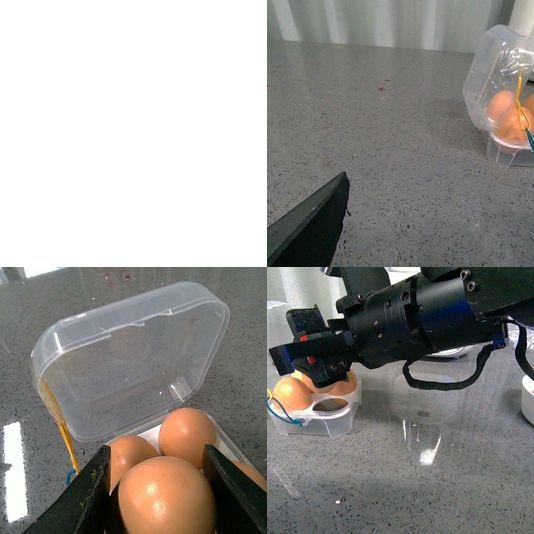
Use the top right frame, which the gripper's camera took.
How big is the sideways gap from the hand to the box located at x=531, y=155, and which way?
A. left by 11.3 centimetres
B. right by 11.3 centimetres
B
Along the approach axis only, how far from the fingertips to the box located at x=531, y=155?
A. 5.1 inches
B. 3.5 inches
A
